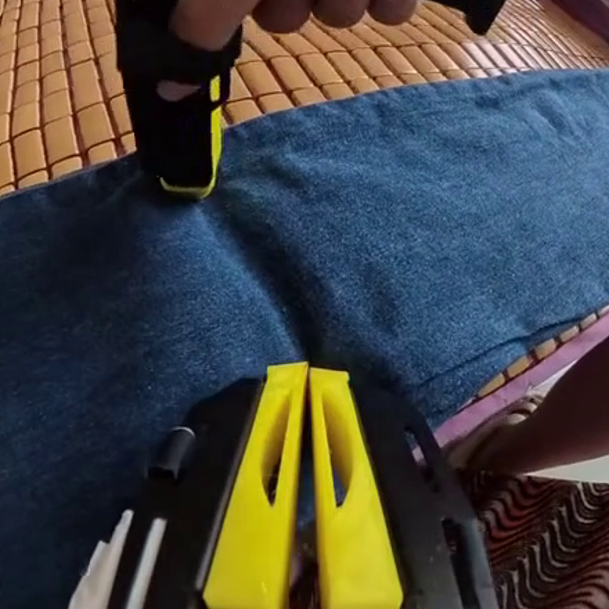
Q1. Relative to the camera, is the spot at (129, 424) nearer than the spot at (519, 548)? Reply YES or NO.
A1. YES

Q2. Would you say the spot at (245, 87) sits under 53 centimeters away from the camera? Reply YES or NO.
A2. YES

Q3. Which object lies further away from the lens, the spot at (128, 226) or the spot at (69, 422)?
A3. the spot at (128, 226)

